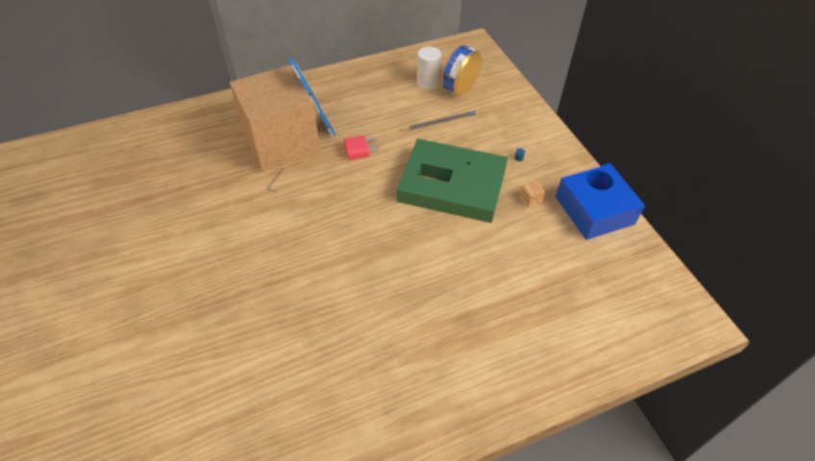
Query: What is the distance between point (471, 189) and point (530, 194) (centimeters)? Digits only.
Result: 9.2
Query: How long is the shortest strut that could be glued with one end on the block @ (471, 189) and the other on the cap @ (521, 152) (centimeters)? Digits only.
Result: 2.8
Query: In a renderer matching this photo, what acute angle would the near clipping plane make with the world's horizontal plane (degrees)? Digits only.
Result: 38
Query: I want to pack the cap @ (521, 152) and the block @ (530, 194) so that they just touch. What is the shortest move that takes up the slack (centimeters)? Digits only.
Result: 6.8
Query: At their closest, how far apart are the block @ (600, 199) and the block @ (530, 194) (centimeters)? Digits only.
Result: 2.6
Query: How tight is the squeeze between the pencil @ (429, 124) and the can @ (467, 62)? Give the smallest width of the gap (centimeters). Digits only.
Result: 4.0
